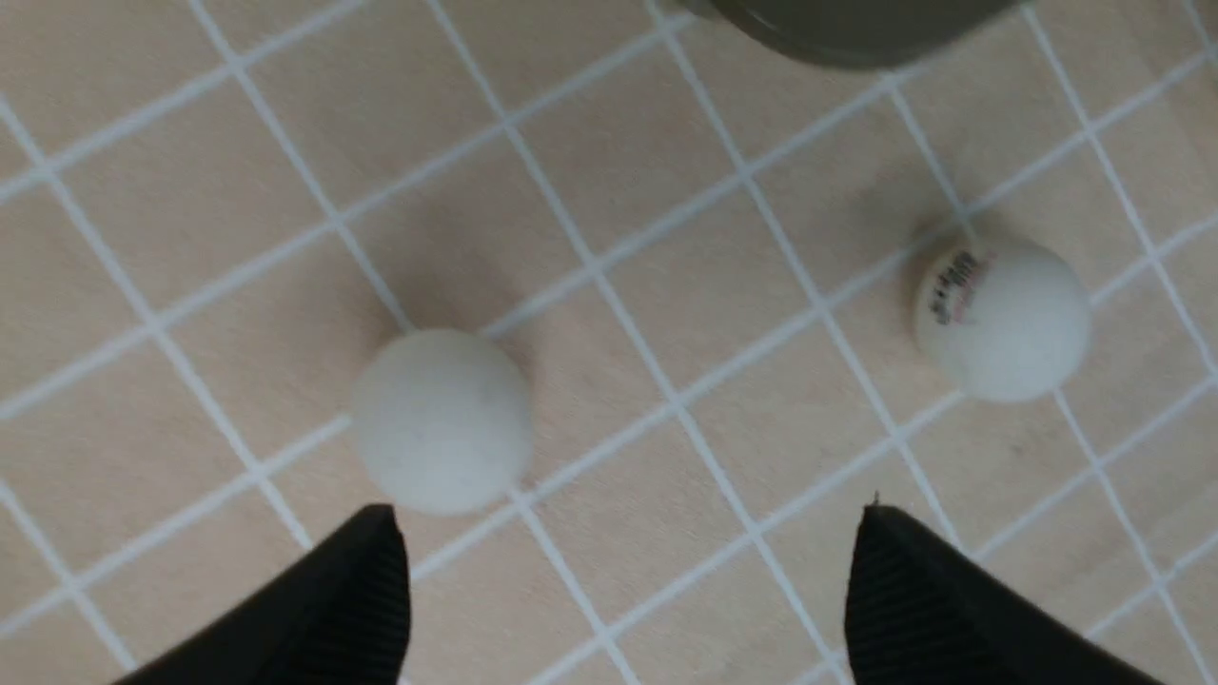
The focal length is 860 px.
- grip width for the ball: 3.7 cm.
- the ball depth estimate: 17.3 cm.
